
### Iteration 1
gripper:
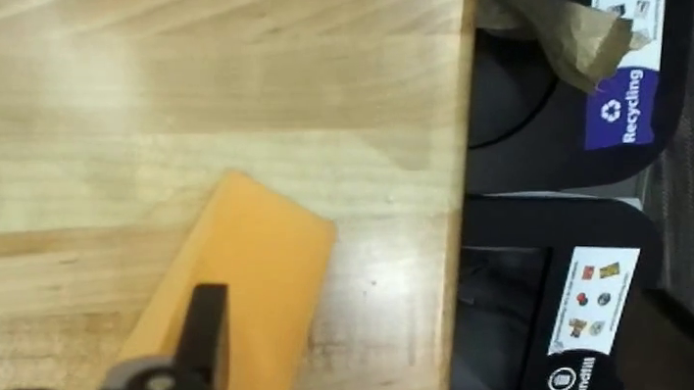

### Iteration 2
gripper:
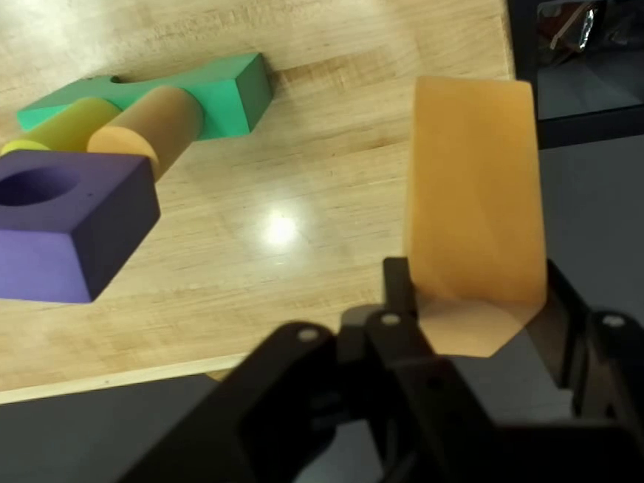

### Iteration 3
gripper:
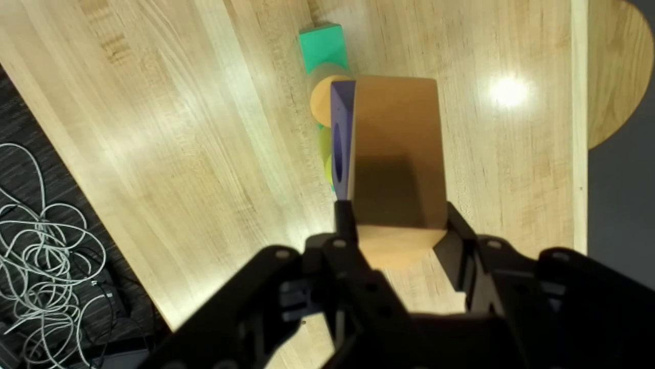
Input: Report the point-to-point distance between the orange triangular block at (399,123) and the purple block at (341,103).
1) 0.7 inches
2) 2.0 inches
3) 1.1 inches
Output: 2
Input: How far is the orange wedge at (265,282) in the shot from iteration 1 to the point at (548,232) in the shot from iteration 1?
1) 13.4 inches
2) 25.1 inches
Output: 2
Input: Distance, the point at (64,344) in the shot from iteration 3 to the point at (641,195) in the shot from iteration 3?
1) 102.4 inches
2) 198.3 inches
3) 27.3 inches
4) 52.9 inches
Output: 1
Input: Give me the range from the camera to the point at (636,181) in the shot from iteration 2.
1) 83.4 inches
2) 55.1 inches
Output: 2
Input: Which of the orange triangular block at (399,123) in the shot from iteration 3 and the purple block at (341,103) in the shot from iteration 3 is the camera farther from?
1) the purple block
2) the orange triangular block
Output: 1
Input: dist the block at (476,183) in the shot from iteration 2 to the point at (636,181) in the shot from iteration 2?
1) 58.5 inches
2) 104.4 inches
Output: 1
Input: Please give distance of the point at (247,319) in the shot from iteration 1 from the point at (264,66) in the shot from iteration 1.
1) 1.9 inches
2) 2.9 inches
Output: 2
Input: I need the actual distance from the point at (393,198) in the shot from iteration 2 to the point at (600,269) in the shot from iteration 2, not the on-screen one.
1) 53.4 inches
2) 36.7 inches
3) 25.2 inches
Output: 1
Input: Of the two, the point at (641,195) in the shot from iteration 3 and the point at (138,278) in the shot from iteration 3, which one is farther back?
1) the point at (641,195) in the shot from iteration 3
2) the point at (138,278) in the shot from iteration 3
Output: 1
